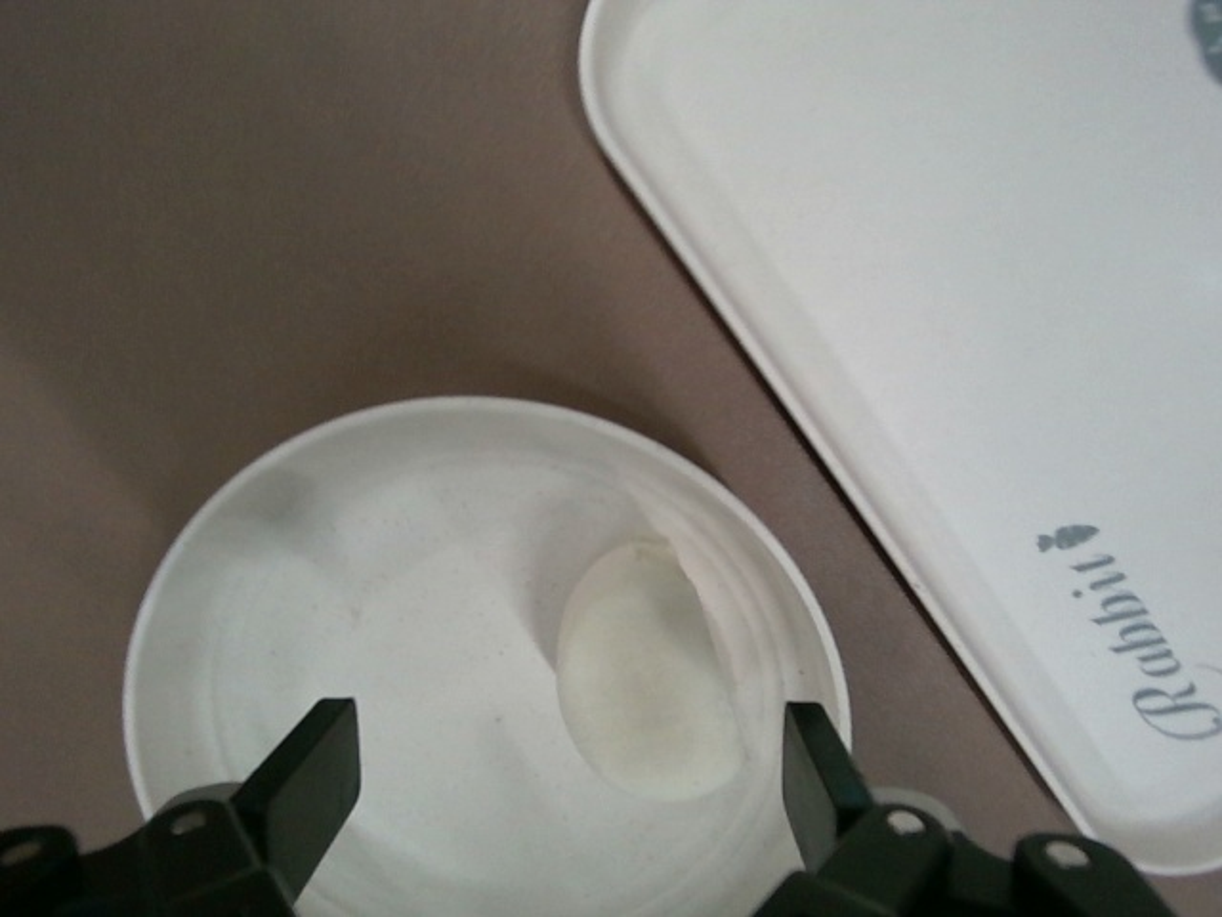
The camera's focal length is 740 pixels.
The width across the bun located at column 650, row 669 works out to 1.6 in.
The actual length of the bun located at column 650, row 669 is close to 2.5 in.
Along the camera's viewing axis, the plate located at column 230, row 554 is 7.9 in out.
